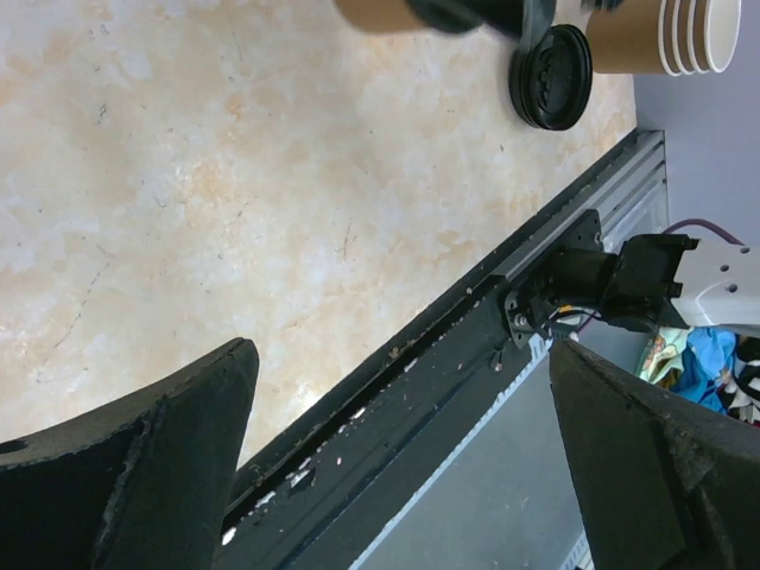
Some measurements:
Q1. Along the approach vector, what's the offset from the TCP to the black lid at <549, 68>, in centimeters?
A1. 37.8 cm.

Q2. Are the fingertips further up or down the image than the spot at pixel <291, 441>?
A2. In the image, the fingertips appear further up.

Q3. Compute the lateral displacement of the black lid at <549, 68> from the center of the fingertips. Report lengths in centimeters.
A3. Roughly 13.6 cm right.

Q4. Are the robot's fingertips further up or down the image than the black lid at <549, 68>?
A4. The robot's fingertips are further down in the image.

